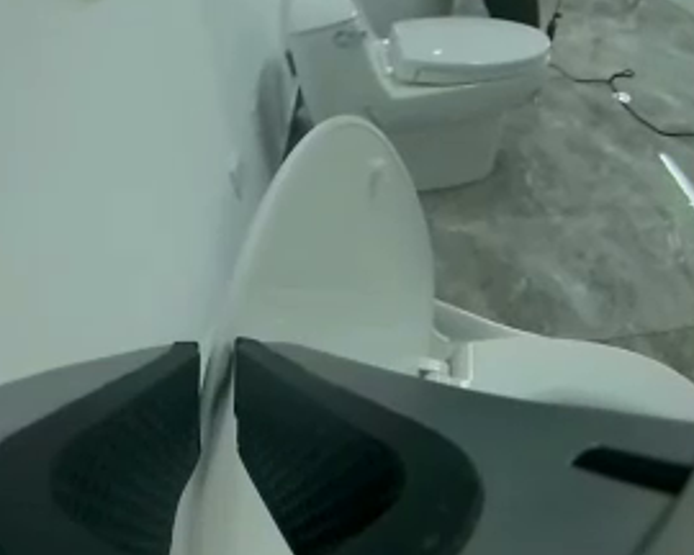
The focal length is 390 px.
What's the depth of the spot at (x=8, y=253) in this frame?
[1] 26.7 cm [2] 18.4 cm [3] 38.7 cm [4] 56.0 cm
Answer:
[1] 26.7 cm
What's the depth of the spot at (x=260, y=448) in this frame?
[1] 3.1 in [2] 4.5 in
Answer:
[2] 4.5 in
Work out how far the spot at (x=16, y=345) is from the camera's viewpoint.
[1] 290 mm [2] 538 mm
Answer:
[1] 290 mm
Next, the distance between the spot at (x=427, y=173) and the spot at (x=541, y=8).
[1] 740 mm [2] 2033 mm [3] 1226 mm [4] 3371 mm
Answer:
[2] 2033 mm
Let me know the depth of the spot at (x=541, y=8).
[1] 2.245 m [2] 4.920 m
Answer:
[1] 2.245 m
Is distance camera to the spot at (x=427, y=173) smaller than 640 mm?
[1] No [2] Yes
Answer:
[1] No
